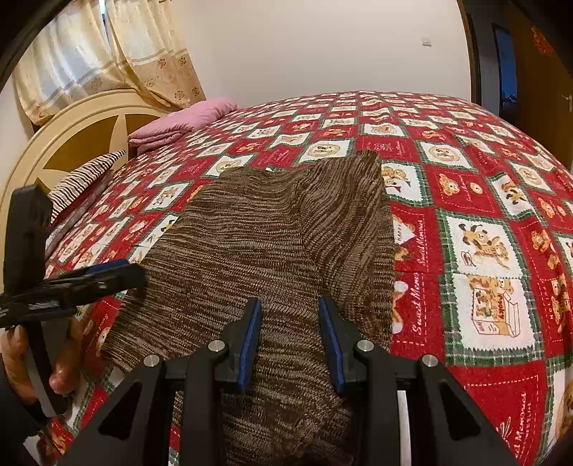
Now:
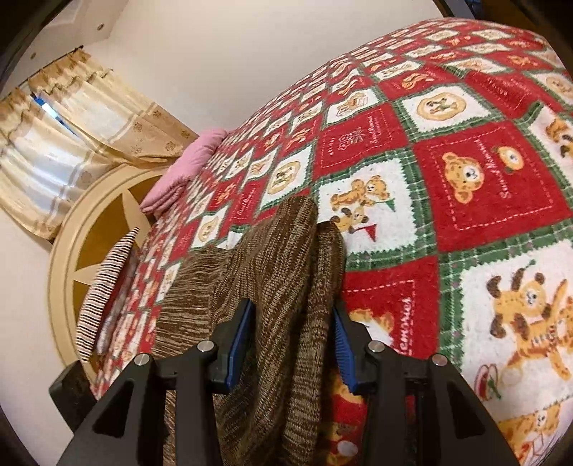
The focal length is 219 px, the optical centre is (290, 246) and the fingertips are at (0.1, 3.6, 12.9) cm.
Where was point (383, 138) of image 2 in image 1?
[405, 154]
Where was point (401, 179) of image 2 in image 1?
[414, 175]
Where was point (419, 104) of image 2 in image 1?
[431, 148]
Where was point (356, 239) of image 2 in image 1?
[389, 190]
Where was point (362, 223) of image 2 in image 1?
[393, 184]
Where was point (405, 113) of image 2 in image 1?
[421, 148]
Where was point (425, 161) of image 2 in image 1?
[429, 173]
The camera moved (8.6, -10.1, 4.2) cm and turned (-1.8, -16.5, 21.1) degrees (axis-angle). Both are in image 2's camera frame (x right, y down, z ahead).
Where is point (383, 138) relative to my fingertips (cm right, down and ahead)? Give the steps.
Same point in image 1: (405, 154)
Lens distortion: too large to triangulate
Depth ≈ 15.7 cm
Right of the camera ≈ 7.9 cm
Down from the camera ≈ -9.2 cm
Offset = (right, down, depth) - fingertips = (7.9, -9.2, 15.7) - (0.1, 3.6, 12.9) = (7.8, -12.8, 2.8) cm
If I closed now, would that point be between the fingertips? no
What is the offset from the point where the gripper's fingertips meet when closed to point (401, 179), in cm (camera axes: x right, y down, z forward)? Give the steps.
Same point in image 1: (414, 175)
Lens distortion: too large to triangulate
Depth ≈ 12.3 cm
Right of the camera ≈ 7.1 cm
Down from the camera ≈ -4.3 cm
Offset = (right, down, depth) - fingertips = (7.1, -4.3, 12.3) - (0.1, 3.6, 12.9) = (7.0, -7.9, -0.6) cm
If I closed now, would that point be between the fingertips? no
